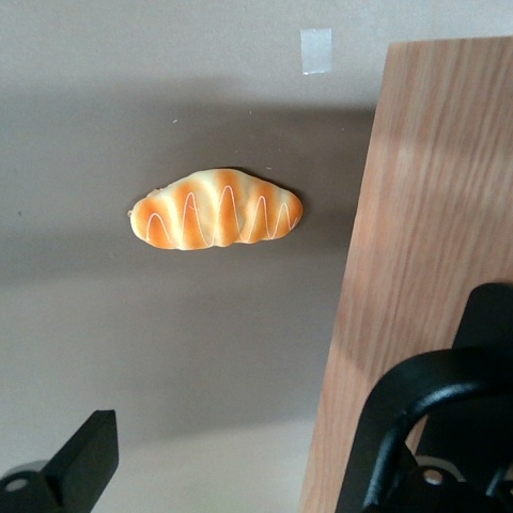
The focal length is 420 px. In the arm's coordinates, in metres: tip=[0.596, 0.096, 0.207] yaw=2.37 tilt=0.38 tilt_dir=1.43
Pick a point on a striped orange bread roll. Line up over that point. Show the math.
Striped orange bread roll: pixel (216, 211)
Spot straight below the gripper: (196, 229)
Offset right in the image: about 0.016 m
Offset up in the image: about 0.015 m
Image right, in the arm's axes = (cos(yaw), sin(yaw)) = (cos(2.37), sin(2.37)) = (-0.717, 0.697)
Image up, in the arm's axes = (-sin(yaw), cos(yaw)) = (-0.697, -0.717)
Move = offset right * image right + offset up * image up = 0.016 * (-0.717, 0.697) + 0.015 * (-0.697, -0.717) = (-0.022, 0.000) m
New position = tip + move = (0.596, 0.096) + (-0.022, 0.000) = (0.574, 0.096) m
Length of the move = sqrt((-0.022)^2 + 0.000^2) = 0.022 m
Lined up before the move (within 0.02 m)? 0.022 >= 0.02, so no
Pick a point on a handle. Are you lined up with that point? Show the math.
Handle: pixel (507, 332)
Spot straight below the gripper: (196, 229)
Offset right in the image: about 0.069 m
Offset up in the image: about 0.053 m (measured in the arm's xy plane; from this camera angle, the point appears below the landing spot)
Image right, in the arm's axes = (cos(yaw), sin(yaw)) = (cos(2.37), sin(2.37)) = (-0.717, 0.697)
Image up, in the arm's axes = (-sin(yaw), cos(yaw)) = (-0.697, -0.717)
Move = offset right * image right + offset up * image up = 0.069 * (-0.717, 0.697) + 0.053 * (-0.697, -0.717) = (-0.086, 0.010) m
New position = tip + move = (0.596, 0.096) + (-0.086, 0.010) = (0.510, 0.106) m
Length of the move = sqrt((-0.086)^2 + 0.010^2) = 0.087 m
Lined up (within 0.02 m)? 0.087 >= 0.02, so no
